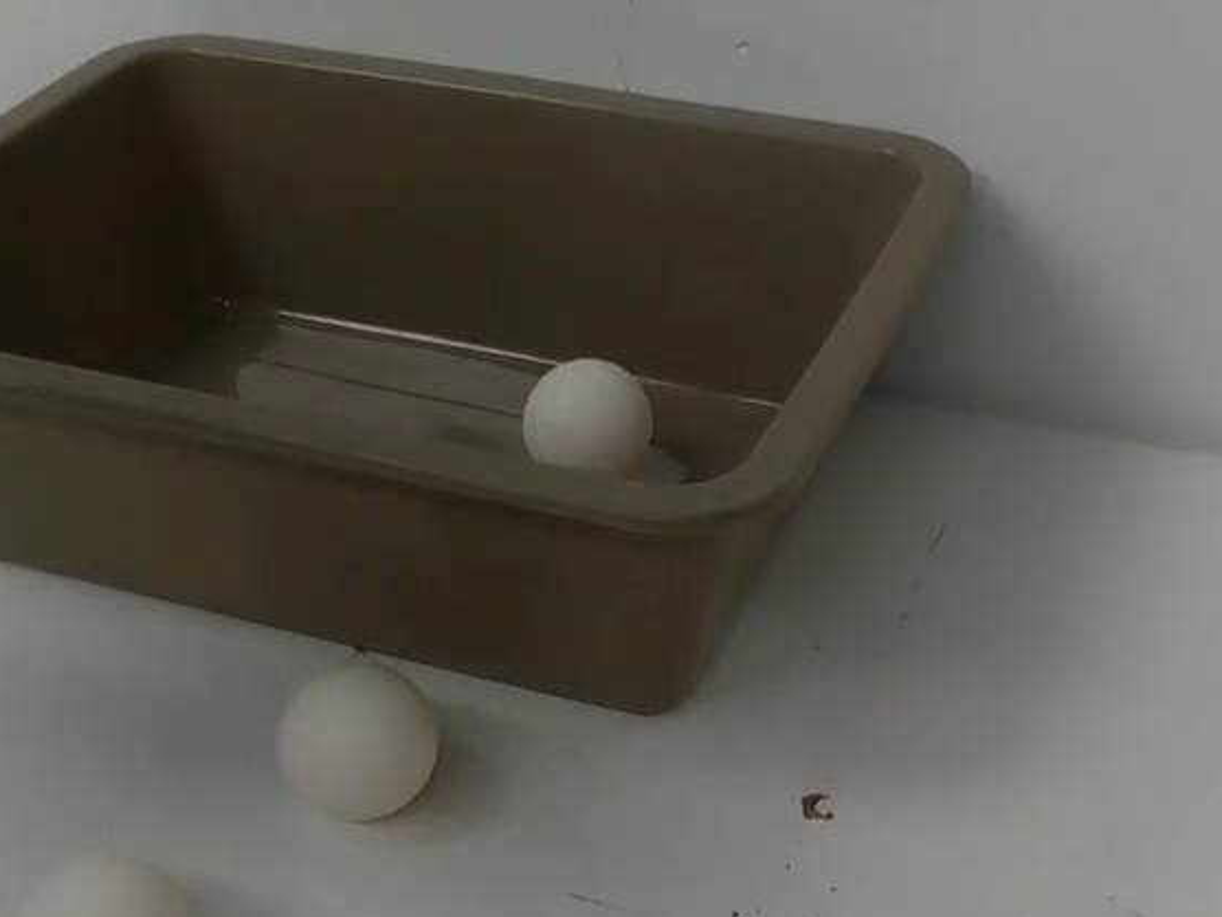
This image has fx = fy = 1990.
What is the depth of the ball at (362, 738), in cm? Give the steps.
Actual span: about 4.0 cm
Edges: (303, 798), (415, 686)
Span in pixels = sqrt((415 - 303)^2 + (798 - 686)^2) = 158 px
Depth = focal length * actual span / span in pixels = 1990 * 4.0 / 158 = 50.4 cm
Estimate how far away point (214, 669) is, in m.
0.572
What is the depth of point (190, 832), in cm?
51.8
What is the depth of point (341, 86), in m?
0.673
